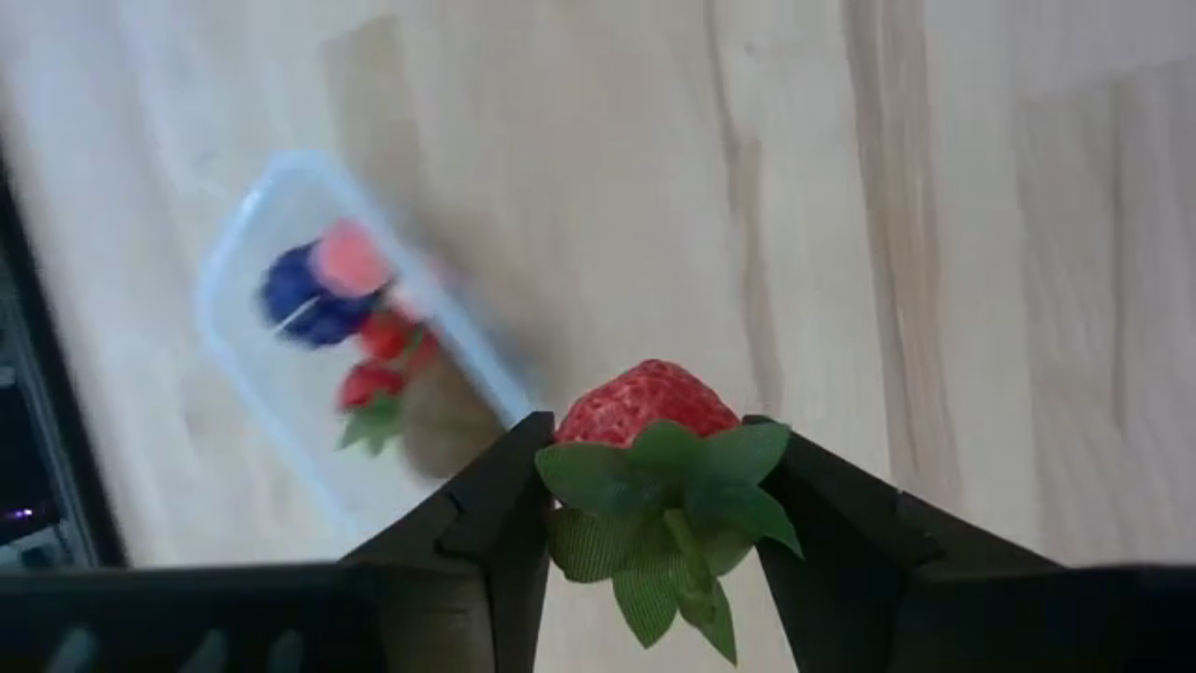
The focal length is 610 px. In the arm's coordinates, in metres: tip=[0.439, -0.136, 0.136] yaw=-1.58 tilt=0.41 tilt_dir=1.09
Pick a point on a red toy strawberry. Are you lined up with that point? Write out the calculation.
Red toy strawberry: pixel (643, 397)
Spot straight below the gripper: (658, 447)
Offset right in the image ≈ 0.002 m
Offset up in the image ≈ 0.012 m
Image right, in the arm's axes = (cos(yaw), sin(yaw)) = (cos(-1.58), sin(-1.58)) = (-0.009, -1.000)
Image up, in the arm's axes = (-sin(yaw), cos(yaw)) = (1.000, -0.009)
Move = offset right * image right + offset up * image up = 0.002 * (-0.009, -1.000) + 0.012 * (1.000, -0.009) = (0.012, -0.002) m
Target = tip + move = (0.439, -0.136) + (0.012, -0.002) = (0.451, -0.138) m
Distance to move = sqrt(0.012^2 + (-0.002)^2) = 0.012 m
Lined up (within 0.02 m)? 0.012 < 0.02, so yes
